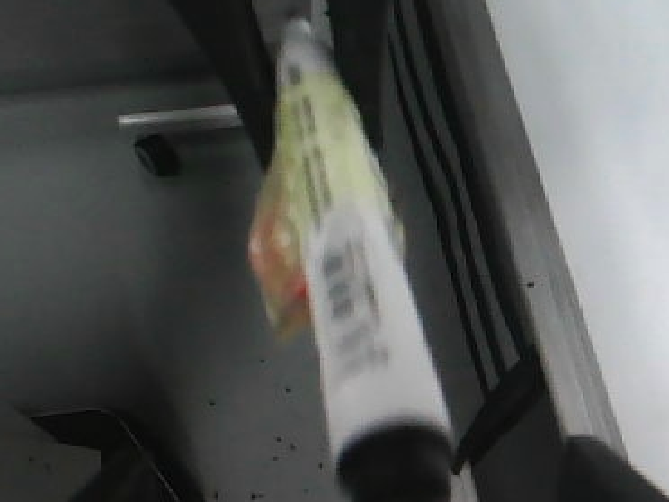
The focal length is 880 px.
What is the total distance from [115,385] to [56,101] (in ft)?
1.483

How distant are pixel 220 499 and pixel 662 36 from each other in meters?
0.894

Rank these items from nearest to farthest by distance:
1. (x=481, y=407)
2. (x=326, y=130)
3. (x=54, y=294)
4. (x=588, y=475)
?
1. (x=588, y=475)
2. (x=326, y=130)
3. (x=481, y=407)
4. (x=54, y=294)

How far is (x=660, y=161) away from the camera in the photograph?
29.5 cm

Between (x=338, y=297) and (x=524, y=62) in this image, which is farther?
(x=524, y=62)

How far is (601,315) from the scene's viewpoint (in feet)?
0.988

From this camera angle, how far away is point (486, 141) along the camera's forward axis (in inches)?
13.73

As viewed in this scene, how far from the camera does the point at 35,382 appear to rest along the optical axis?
1135mm

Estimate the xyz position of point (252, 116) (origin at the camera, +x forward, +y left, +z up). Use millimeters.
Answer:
(175, 16, 27)

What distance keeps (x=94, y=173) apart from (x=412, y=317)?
3.975ft

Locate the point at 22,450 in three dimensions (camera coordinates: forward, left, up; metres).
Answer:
(0.759, 0.264, -0.170)

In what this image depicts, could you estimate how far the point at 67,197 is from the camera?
4.126 ft

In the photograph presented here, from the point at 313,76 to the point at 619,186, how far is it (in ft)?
0.565

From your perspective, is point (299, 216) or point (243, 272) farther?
point (243, 272)

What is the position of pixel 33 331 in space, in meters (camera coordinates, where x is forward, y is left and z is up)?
(1.166, 0.392, -0.106)

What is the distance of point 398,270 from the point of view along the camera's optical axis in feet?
0.423

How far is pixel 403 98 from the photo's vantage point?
24.11 inches

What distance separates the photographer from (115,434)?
967 millimetres

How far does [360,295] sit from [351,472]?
0.026 metres

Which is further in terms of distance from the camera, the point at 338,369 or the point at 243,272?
the point at 243,272

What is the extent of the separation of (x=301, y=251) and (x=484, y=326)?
37.9 centimetres

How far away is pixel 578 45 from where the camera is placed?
0.329 meters

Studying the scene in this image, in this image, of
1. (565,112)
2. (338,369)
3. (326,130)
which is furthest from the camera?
(565,112)
